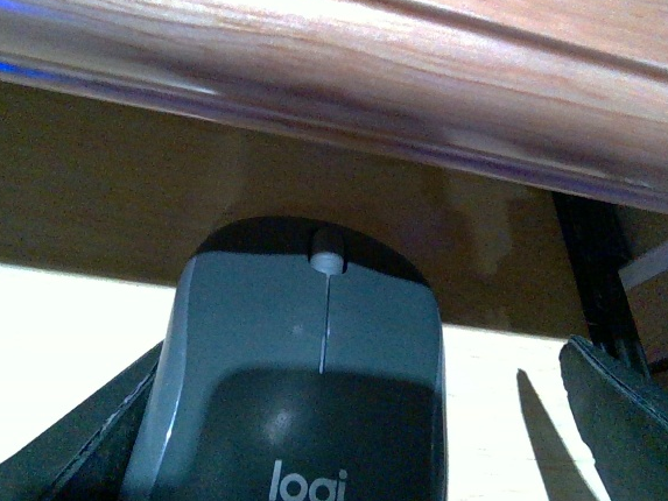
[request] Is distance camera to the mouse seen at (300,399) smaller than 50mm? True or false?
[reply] False
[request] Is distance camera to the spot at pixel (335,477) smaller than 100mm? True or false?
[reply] True
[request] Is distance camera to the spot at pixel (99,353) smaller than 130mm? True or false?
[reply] True
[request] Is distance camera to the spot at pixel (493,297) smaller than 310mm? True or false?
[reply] True
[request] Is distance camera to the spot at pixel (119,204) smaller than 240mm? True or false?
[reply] True
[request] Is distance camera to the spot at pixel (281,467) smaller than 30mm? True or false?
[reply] False
